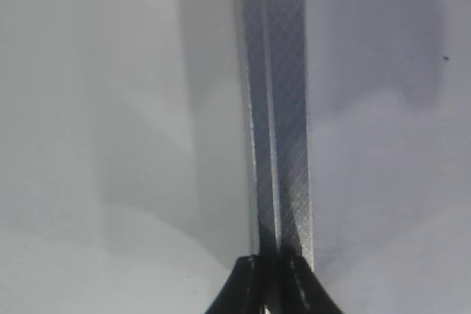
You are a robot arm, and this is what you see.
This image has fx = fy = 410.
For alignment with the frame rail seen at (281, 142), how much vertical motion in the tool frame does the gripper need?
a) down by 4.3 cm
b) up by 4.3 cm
b) up by 4.3 cm
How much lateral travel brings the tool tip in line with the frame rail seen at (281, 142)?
Right by 0.2 cm.
